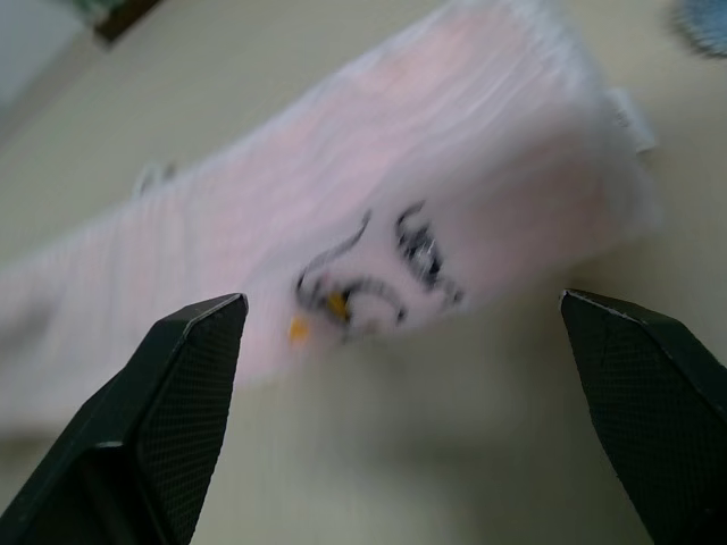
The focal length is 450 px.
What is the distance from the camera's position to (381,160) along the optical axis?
148 mm

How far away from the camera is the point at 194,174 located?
22.6 centimetres

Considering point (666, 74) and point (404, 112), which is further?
point (404, 112)

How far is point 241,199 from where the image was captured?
0.192 metres

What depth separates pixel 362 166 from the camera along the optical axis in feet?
0.502

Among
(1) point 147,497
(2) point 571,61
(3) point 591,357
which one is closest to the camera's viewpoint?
(1) point 147,497

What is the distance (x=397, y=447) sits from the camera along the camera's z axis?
0.367 feet

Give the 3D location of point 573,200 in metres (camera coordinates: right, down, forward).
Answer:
(0.049, -0.016, 0.102)

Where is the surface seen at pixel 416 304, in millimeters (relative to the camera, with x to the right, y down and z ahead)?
(16, 9, 121)

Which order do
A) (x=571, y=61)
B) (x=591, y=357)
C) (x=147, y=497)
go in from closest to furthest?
(x=147, y=497)
(x=591, y=357)
(x=571, y=61)

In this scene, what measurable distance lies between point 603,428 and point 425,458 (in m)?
0.041

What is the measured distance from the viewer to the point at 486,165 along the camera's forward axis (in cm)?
11.9

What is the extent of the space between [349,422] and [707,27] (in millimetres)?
132

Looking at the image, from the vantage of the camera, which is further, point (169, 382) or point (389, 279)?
point (389, 279)

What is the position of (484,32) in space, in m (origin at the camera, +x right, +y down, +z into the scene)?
(0.041, -0.077, 0.143)

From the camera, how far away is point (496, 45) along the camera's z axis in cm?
13.6

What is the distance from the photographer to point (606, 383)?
79 mm

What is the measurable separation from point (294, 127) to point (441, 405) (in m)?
0.132

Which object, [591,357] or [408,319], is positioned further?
[408,319]

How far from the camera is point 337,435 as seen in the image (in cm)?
12.2

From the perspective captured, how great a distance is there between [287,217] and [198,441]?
4.20 inches

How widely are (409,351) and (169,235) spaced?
0.493 ft

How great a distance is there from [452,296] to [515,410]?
0.102 ft
